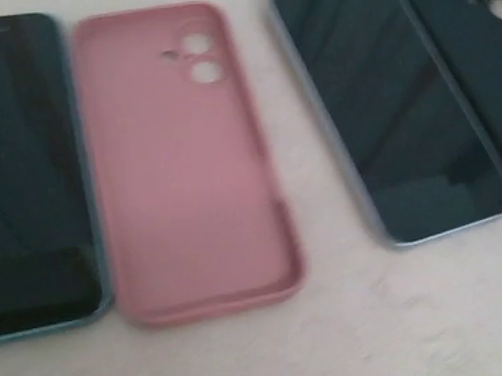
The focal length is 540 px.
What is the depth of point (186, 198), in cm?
22.1
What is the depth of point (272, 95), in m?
0.252
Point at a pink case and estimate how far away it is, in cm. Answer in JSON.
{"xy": [200, 233], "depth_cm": 21.6}
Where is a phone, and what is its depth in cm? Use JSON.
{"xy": [6, 253], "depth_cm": 19.9}
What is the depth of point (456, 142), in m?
0.246
